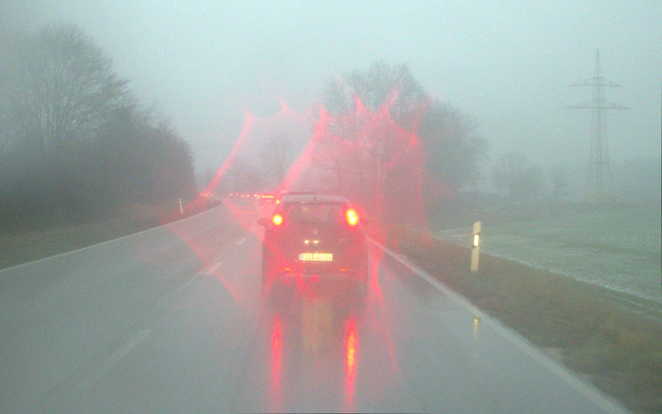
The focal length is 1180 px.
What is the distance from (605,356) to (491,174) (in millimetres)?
10387

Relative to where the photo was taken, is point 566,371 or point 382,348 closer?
point 566,371

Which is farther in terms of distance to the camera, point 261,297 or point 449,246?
point 449,246

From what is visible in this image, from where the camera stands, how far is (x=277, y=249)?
17526 mm

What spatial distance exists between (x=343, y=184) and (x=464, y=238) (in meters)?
3.98

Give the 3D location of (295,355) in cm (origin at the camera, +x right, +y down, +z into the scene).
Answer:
(-49, 224, 1742)

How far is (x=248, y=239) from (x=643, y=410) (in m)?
9.84

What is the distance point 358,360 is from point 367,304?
0.82 meters

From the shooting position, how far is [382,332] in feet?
57.2

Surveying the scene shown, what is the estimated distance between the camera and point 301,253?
17495 millimetres

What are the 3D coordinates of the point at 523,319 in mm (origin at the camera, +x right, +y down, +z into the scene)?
(2248, 1335, 13609)

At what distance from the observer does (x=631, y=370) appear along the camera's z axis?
9.98m

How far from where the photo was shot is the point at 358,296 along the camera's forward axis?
57.5 ft

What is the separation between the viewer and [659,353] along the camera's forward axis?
1055 centimetres

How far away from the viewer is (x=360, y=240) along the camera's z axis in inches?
693

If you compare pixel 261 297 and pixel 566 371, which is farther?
pixel 261 297

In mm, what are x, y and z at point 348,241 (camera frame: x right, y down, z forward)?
(297, 567, 17506)

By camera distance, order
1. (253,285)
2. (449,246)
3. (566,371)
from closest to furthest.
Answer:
(566,371) < (253,285) < (449,246)

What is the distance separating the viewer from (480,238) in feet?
68.2

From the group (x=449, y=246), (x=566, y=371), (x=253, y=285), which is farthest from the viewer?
(x=449, y=246)

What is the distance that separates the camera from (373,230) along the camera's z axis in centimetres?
1743

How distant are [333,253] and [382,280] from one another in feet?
2.69

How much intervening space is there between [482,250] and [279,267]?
474 centimetres
